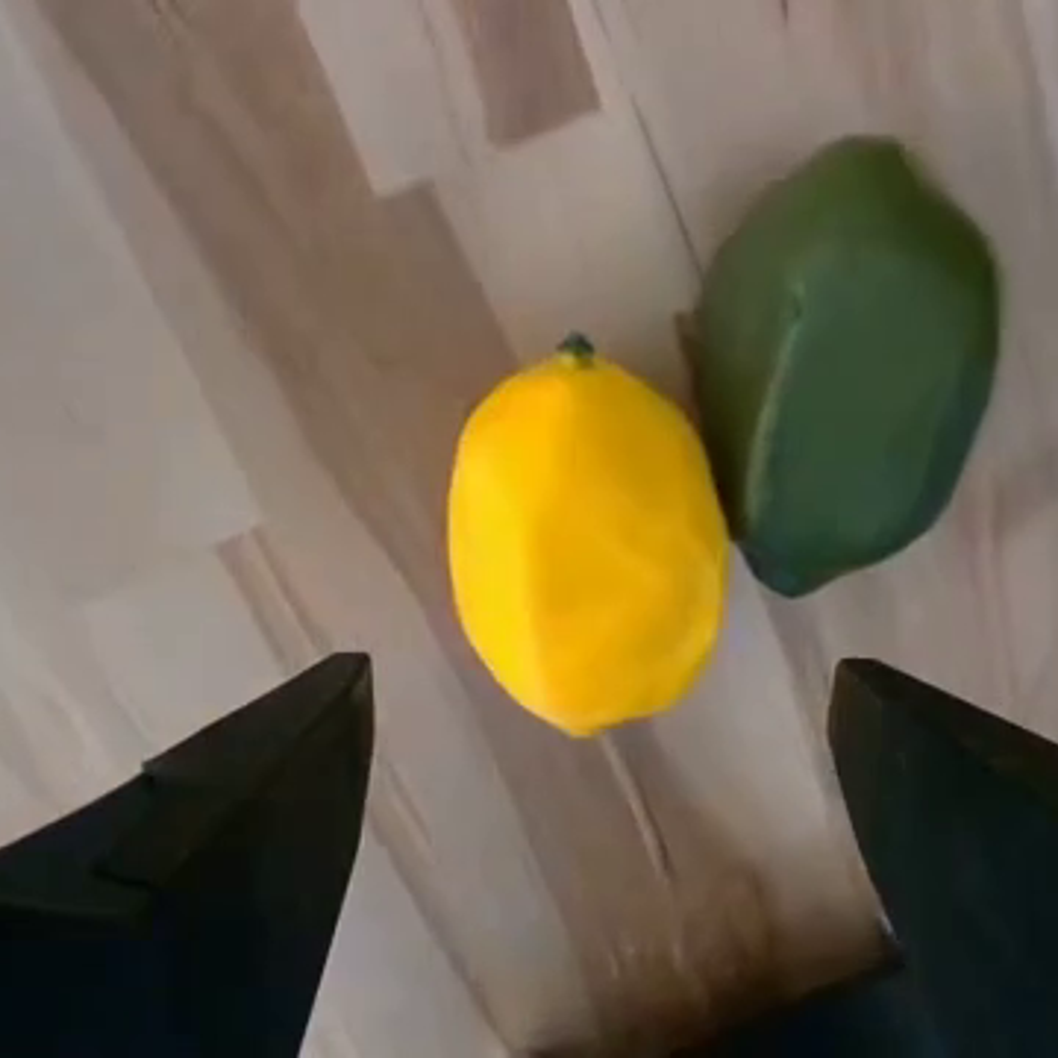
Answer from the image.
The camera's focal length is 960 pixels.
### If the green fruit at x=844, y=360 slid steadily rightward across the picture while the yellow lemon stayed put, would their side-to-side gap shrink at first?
No.

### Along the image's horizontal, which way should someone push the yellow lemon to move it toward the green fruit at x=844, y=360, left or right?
Right.

